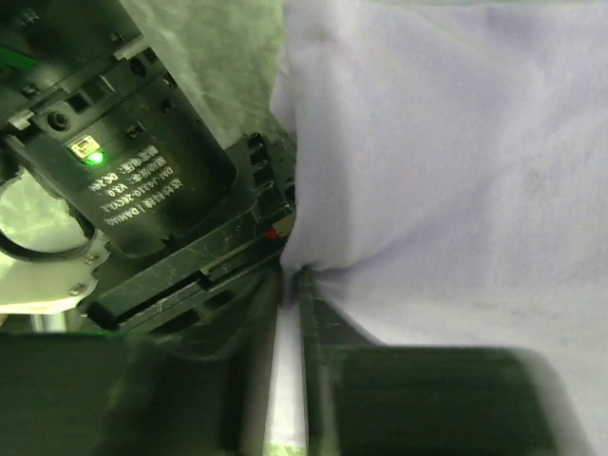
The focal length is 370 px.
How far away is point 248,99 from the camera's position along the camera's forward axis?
20.1cm

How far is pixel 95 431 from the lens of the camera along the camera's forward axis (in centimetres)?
3.0

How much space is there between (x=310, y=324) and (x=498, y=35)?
0.158 meters

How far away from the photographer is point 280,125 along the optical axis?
0.656 feet

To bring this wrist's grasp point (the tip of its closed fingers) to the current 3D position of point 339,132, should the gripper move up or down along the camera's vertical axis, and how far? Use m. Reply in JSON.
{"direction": "up", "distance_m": 0.059}

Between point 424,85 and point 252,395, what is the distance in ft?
0.483

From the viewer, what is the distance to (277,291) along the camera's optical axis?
5.66 inches

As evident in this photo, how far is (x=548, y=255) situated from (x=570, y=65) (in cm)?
8.5

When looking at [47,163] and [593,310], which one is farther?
[593,310]

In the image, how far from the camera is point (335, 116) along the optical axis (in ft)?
0.521

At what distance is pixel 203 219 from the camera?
13.4 cm

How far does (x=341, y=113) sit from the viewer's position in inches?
6.28

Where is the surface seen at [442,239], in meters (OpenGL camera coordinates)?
(0.065, -0.004, -0.173)

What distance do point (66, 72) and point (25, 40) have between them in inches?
0.43

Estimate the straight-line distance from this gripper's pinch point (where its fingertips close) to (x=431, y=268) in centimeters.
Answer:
7.1

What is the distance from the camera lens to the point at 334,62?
0.159 meters

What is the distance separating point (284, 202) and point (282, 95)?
86mm

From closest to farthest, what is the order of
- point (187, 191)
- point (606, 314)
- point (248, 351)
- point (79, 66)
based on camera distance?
point (248, 351), point (79, 66), point (187, 191), point (606, 314)

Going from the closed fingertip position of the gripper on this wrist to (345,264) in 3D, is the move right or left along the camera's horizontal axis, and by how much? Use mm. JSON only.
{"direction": "right", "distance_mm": 25}

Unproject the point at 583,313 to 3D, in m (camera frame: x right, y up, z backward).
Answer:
(0.140, -0.042, -0.183)

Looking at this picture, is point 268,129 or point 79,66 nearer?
point 79,66

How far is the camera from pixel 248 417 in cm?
8.2

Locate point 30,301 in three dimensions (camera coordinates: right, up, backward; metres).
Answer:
(-0.113, -0.030, -0.153)

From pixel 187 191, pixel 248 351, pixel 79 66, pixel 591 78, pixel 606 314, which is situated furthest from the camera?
pixel 606 314

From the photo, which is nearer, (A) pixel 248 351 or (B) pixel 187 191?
(A) pixel 248 351

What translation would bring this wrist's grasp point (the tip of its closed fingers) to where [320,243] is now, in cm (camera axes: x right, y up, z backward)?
(1.3, 1.2, 0.0)

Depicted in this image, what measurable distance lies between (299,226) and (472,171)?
0.294 ft
